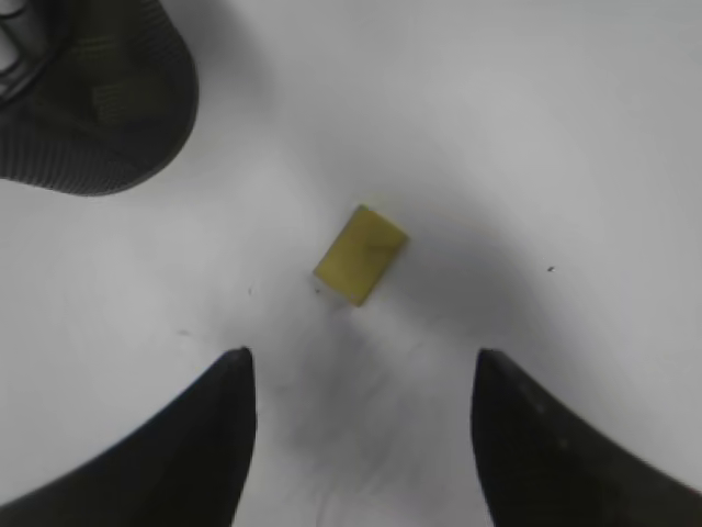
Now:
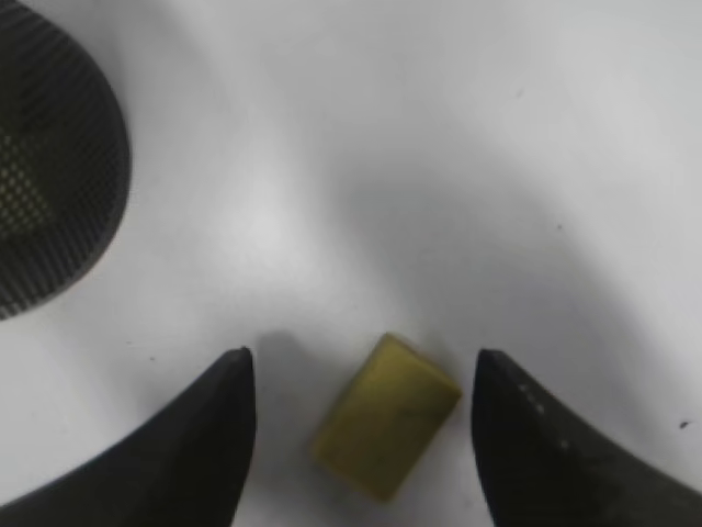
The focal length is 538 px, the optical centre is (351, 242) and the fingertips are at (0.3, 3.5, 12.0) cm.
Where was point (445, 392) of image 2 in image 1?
[397, 234]
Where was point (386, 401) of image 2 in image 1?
[359, 241]
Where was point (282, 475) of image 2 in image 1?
[294, 299]
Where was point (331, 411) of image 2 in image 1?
[325, 255]
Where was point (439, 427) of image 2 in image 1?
[393, 259]
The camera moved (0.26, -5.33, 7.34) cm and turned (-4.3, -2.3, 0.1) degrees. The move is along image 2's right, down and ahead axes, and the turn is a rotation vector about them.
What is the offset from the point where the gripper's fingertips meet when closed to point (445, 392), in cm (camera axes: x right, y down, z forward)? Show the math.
In image 1: (397, 234)
Lens distortion: small
With the camera's turn undone = (397, 234) rotated by (4.3, 2.3, -0.1) degrees = (419, 193)
Disparity in y = 193 - 392 = -199 px
Pixels from centre = 193 - 242 = -49 px
Depth = (focal length * move down - pixels from centre * move ahead) / disparity = (538 * (-5.33) - (-49) * 7.34) / (-199) = (-2867.54 - (-359.66)) / (-199) = -2507.88 / (-199) = 12.6 cm
Right of the camera = (x - centre x) * depth / focal length = (445 - 351) * 12.6 / 538 = 2.2 cm
Down from the camera = (y - centre y) * depth / focal length = (392 - 242) * 12.6 / 538 = 3.5 cm
From the fingertips = (right, down, depth) - fingertips = (2.2, 3.5, 12.6) - (0.3, 3.5, 12.0) = (1.9, 0.0, 0.6) cm
Would the fingertips close on that exact spot? maybe
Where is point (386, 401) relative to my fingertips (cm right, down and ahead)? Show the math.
In image 1: (359, 241)
Lens distortion: small
With the camera's turn undone = (359, 241) rotated by (4.3, 2.3, -0.1) degrees = (381, 200)
Disparity in y = 200 - 401 = -201 px
Pixels from centre = 200 - 242 = -42 px
Depth = (focal length * move down - pixels from centre * move ahead) / disparity = (538 * (-5.33) - (-42) * 7.34) / (-201) = (-2867.54 - (-308.28)) / (-201) = -2559.26 / (-201) = 12.7 cm
Right of the camera = (x - centre x) * depth / focal length = (386 - 351) * 12.7 / 538 = 0.8 cm
Down from the camera = (y - centre y) * depth / focal length = (401 - 242) * 12.7 / 538 = 3.8 cm
From the fingertips = (right, down, depth) - fingertips = (0.8, 3.8, 12.7) - (0.3, 3.5, 12.0) = (0.5, 0.3, 0.7) cm
Would the fingertips close on that exact spot? maybe
